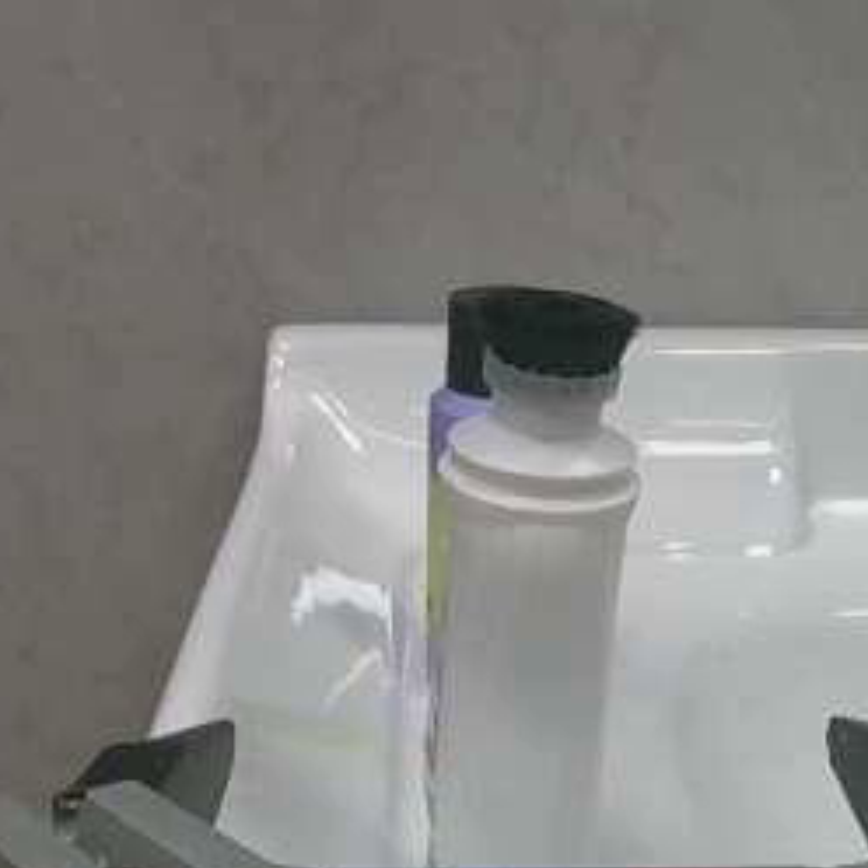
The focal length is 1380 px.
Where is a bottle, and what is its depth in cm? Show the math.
Location: (540, 477)
Edges: (447, 576), (619, 584)
Size in pixels = √((619 − 447)² + (584 − 576)²) = 172 px
Actual size ≈ 3.4 cm
Depth = focal length × actual size / size in pixels = 1380 × 3.4 / 172 = 27.3 cm
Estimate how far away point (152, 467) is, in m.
0.60
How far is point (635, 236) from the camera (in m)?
0.57
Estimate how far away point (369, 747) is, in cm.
34.2
